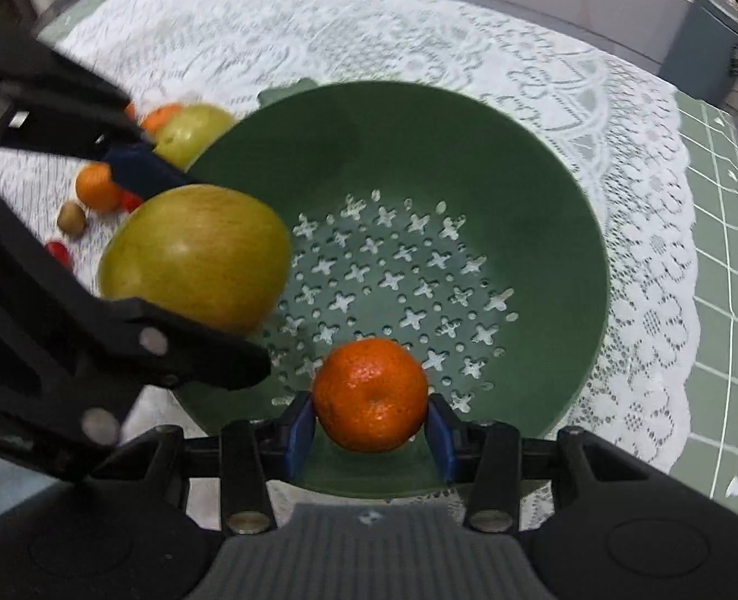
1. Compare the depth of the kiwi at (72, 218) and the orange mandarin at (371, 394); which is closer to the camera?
That's the orange mandarin.
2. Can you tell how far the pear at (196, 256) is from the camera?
10.9 centimeters, roughly.
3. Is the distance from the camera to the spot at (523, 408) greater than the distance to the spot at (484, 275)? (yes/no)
no
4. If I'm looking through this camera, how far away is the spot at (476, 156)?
About 20.9 centimeters.
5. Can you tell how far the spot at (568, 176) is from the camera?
It's about 17.2 centimeters away.
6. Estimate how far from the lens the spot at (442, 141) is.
21.4 centimeters.
